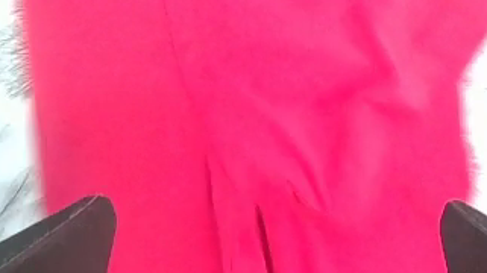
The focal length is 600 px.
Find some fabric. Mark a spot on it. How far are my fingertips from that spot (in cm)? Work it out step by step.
Where the fingertips would meet: at (272, 214), depth ≈ 14.9 cm
Fabric: at (257, 21), depth ≈ 28.3 cm
Forward = object depth - fingertip depth = 28.3 - 14.9 = 13.4 cm
Right of the fingertips ≈ -0.8 cm
Down from the fingertips ≈ -7.5 cm
Total distance = sqrt(forward^2 + right^2 + down^2) = sqrt(13.4^2 + (-0.8)^2 + (-7.5)^2) = 15.4 cm
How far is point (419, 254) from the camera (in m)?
0.30
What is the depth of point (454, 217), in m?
0.14
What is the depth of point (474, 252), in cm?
12.4
